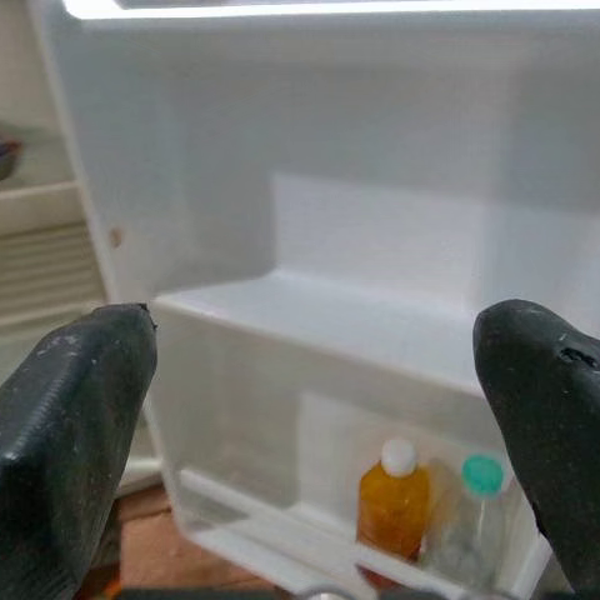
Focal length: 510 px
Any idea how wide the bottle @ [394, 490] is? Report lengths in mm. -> 67mm
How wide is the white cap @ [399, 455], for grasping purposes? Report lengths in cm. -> 3.4cm
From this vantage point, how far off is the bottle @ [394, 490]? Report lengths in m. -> 0.482m
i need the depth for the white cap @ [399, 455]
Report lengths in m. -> 0.474m
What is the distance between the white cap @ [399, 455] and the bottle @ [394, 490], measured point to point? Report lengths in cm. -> 3.7cm
